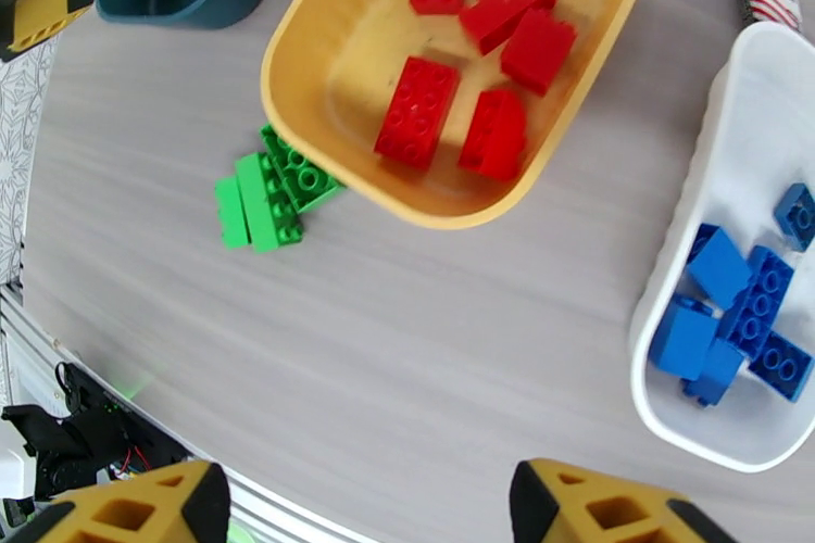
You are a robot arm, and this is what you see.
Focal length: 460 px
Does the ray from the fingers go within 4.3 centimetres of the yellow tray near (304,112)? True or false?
False
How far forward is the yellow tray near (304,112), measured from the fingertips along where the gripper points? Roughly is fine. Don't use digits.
Twenty-two centimetres
